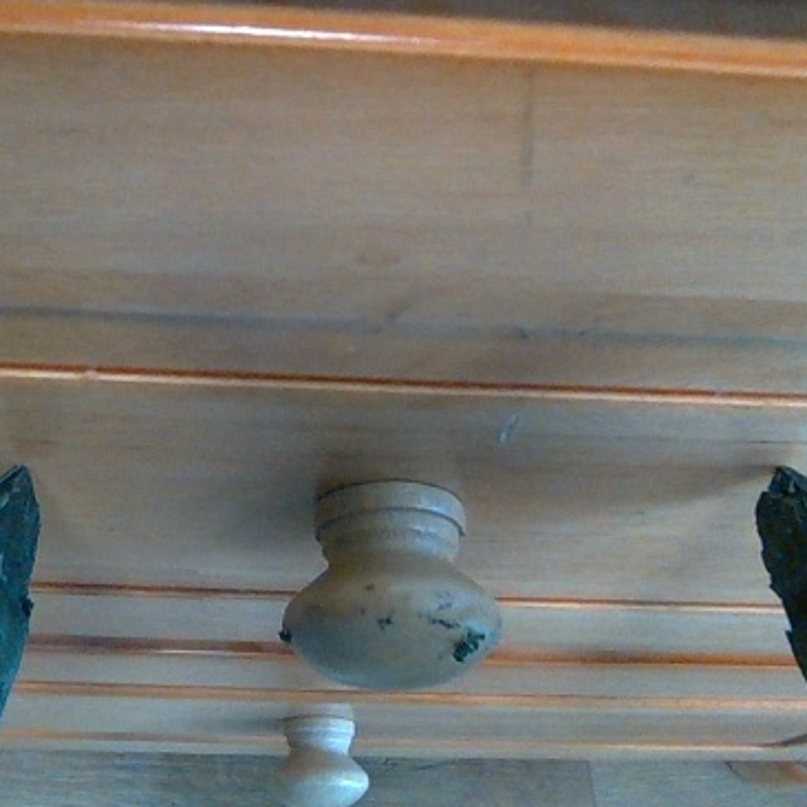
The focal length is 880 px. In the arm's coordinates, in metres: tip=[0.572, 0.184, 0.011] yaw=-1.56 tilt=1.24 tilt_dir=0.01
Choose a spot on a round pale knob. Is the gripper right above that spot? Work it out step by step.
Round pale knob: at (316, 777)
Spot straight below the gripper: (379, 486)
Gap right in the image ≈ -0.003 m
Gap up in the image ≈ 0.006 m, ignoring height (the point only appears below the landing spot because of the viewpoint)
Image right, in the arm's axes = (cos(yaw), sin(yaw)) = (cos(-1.56), sin(-1.56)) = (0.011, -1.000)
Image up, in the arm's axes = (-sin(yaw), cos(yaw)) = (1.000, 0.011)
Move = gap right · image right + gap up · image up = -0.003 · (0.011, -1.000) + 0.006 · (1.000, 0.011) = (0.006, 0.003) m
Target = tip + move = (0.572, 0.184) + (0.006, 0.003) = (0.578, 0.187) m
Length of the move = √(0.006² + 0.003²) = 0.007 m
Lined up (within 0.02 m)? 0.007 < 0.02, so yes
